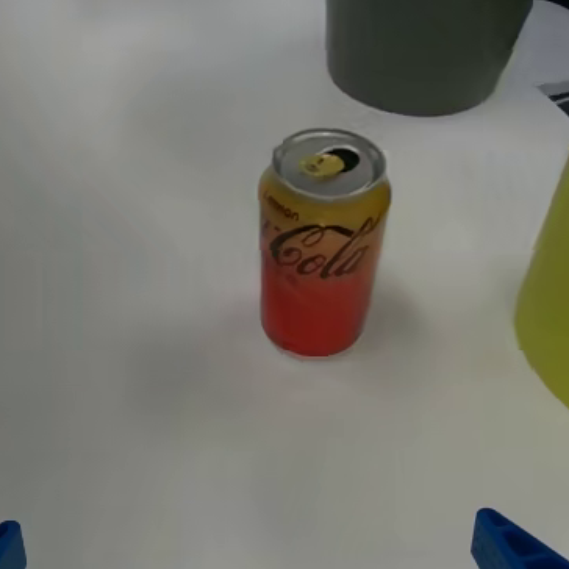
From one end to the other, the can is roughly 13 cm.
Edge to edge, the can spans 6 cm.
